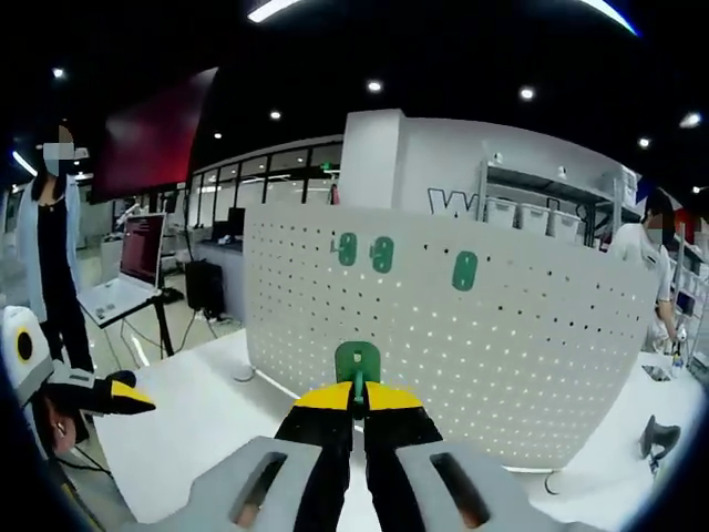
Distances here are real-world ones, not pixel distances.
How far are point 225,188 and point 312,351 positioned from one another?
5763 millimetres

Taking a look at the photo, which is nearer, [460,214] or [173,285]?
[460,214]

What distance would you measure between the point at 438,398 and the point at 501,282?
0.594ft

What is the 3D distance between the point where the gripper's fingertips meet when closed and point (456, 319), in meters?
0.17

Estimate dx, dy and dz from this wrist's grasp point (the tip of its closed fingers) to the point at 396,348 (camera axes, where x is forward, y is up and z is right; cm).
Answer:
(17.6, -4.5, 4.0)

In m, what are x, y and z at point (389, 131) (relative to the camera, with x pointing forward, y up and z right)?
(2.343, 1.662, 0.365)

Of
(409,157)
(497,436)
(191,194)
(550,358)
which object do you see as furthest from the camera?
(191,194)

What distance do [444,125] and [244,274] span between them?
286.6 centimetres

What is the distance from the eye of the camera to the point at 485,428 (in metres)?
0.25

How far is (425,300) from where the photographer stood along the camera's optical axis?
10.82 inches

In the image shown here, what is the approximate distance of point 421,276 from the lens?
27.3 centimetres

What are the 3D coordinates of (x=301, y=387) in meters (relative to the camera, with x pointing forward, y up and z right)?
(0.408, -0.219, -0.109)

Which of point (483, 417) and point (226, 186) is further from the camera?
point (226, 186)

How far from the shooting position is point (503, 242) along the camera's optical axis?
221 millimetres

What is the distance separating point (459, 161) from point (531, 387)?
8.831 feet

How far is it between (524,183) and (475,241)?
2363 millimetres

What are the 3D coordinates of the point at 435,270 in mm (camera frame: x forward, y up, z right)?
(264, 4, 91)

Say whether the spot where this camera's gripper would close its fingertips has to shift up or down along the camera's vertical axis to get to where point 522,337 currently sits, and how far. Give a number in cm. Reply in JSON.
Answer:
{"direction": "down", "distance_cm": 2.0}

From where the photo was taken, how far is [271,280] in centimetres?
39.7

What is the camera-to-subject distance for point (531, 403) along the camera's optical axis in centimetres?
21.8

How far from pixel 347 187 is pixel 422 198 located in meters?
0.90

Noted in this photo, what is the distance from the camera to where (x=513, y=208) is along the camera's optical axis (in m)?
1.68

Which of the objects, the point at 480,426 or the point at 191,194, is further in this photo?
the point at 191,194

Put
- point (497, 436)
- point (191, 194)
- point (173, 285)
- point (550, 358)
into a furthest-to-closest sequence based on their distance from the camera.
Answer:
point (191, 194) → point (173, 285) → point (497, 436) → point (550, 358)

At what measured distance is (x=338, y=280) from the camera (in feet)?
1.08

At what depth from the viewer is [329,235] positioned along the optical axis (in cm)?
32.5

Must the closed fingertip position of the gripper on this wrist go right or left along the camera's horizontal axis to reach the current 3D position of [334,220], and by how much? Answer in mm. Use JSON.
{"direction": "left", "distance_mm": 44}
